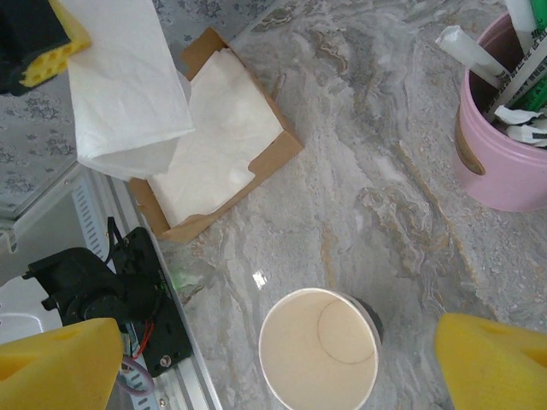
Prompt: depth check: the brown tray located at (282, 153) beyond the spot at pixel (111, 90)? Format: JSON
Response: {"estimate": true}

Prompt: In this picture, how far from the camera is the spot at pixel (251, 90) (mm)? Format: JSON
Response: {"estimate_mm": 432}

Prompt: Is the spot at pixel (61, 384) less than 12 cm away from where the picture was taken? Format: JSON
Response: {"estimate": true}

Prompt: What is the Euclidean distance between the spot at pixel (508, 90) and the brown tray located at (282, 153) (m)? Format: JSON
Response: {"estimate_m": 0.224}

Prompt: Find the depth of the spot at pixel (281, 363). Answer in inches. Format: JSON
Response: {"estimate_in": 10.5}

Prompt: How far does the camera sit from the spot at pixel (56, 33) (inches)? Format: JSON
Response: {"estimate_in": 8.7}

